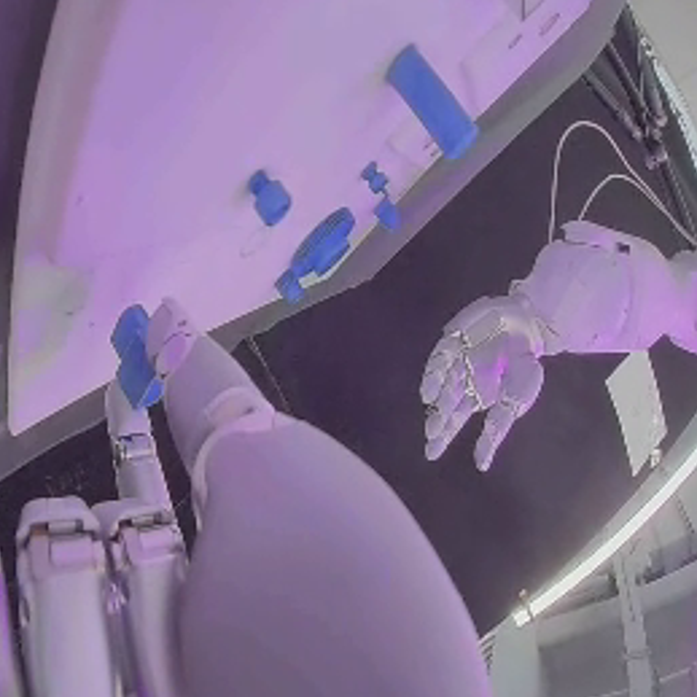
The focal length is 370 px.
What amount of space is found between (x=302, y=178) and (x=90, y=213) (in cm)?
10.8

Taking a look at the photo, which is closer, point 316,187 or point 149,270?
point 149,270

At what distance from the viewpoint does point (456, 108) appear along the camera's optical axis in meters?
0.137

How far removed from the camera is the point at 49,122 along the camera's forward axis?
0.062 meters

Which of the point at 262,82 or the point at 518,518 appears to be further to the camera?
the point at 518,518

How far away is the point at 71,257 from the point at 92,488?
0.718 meters

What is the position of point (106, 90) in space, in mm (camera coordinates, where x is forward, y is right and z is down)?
(59, -44, -46)

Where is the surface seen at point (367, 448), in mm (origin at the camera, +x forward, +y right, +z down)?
(1081, 60, 232)

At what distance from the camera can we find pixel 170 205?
0.347ft

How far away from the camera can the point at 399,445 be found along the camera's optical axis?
1089 millimetres

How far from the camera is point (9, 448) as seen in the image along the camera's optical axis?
14.4 centimetres

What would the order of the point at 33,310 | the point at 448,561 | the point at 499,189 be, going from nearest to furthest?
the point at 33,310
the point at 499,189
the point at 448,561

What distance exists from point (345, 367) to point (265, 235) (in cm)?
87.0

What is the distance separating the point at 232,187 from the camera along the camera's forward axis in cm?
12.8

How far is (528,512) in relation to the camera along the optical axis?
109.7cm

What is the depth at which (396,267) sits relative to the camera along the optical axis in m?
1.094

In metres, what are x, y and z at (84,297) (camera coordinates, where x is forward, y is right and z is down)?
(0.119, -0.101, -0.022)

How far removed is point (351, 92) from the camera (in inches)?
5.45

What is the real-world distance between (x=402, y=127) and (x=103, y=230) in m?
0.195

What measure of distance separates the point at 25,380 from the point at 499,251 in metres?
0.968

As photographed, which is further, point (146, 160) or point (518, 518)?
point (518, 518)

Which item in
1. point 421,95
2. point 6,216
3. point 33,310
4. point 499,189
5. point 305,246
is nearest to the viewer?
point 6,216

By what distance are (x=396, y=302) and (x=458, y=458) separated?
1.349ft
